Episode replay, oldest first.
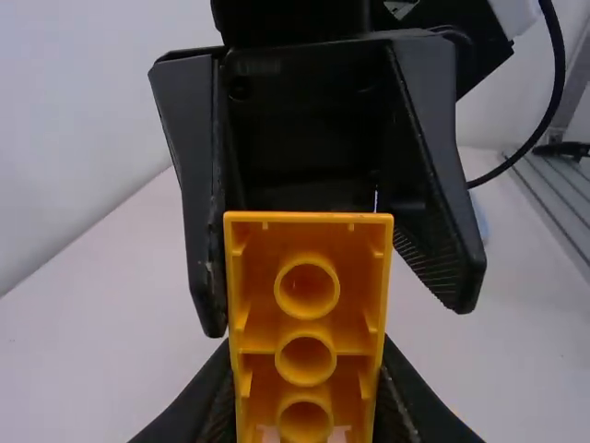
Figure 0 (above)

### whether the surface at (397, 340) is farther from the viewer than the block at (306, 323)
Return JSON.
{"answer": true}

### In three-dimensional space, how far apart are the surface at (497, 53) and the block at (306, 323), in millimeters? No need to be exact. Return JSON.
{"answer_mm": 187}

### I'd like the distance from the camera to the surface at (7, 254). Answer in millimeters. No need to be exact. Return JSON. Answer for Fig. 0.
{"answer_mm": 405}

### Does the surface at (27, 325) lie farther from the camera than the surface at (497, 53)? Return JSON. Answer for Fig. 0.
{"answer": true}

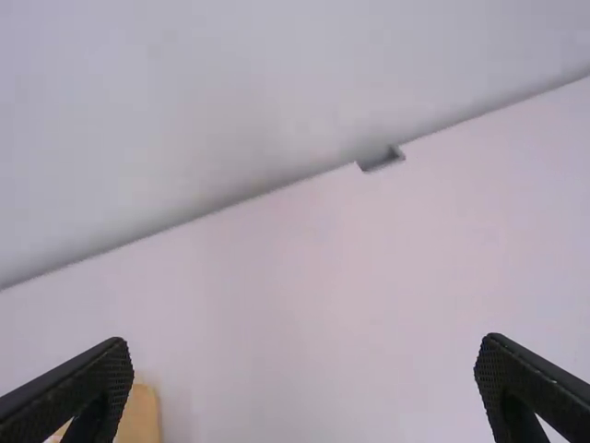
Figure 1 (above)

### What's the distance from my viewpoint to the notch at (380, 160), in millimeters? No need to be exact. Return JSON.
{"answer_mm": 539}

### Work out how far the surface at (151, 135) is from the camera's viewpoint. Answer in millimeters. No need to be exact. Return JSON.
{"answer_mm": 417}

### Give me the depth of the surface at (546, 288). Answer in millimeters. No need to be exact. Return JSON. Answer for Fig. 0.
{"answer_mm": 448}

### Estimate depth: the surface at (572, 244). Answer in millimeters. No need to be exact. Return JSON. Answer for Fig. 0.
{"answer_mm": 521}

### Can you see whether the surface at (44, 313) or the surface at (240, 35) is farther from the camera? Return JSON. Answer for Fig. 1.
{"answer": "surface at (44, 313)"}

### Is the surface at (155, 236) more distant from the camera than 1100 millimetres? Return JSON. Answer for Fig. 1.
{"answer": false}

